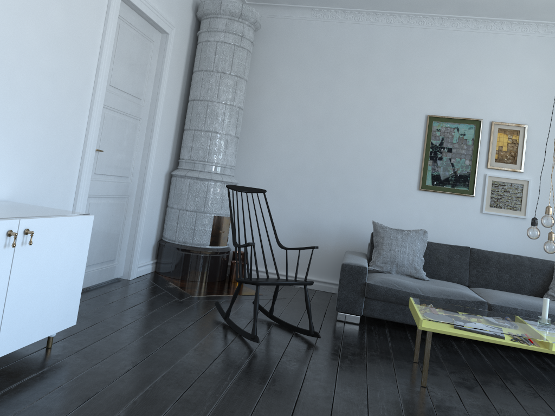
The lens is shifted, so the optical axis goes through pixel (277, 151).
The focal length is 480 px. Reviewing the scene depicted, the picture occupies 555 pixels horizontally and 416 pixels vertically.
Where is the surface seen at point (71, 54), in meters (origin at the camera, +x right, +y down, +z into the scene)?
(-1.39, -0.65, 3.22)

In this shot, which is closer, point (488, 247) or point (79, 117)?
point (79, 117)

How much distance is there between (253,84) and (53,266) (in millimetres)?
3499

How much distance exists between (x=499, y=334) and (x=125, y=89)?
3.30 meters

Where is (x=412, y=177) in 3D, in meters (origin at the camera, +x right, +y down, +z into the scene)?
(1.45, 0.29, 5.10)

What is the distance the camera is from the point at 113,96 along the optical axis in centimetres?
390

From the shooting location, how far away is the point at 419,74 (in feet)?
17.1

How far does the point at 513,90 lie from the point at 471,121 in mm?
538

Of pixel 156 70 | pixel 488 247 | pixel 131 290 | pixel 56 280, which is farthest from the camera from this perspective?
pixel 488 247

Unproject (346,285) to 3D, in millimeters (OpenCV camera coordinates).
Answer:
(577, 1125, 3988)

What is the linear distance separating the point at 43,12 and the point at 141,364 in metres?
2.13

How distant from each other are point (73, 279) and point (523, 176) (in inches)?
171

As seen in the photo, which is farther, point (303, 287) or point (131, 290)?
point (303, 287)

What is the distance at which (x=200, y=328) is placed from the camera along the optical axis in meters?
3.28

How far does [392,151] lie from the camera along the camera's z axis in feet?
17.0

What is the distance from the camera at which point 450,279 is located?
451cm

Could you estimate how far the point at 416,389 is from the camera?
2.72m

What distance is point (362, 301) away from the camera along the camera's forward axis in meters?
3.95

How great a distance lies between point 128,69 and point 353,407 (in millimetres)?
3086

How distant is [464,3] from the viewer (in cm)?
475

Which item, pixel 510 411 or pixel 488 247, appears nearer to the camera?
pixel 510 411

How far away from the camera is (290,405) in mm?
2296

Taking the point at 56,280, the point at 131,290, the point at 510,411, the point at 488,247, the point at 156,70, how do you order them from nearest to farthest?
the point at 56,280, the point at 510,411, the point at 131,290, the point at 156,70, the point at 488,247
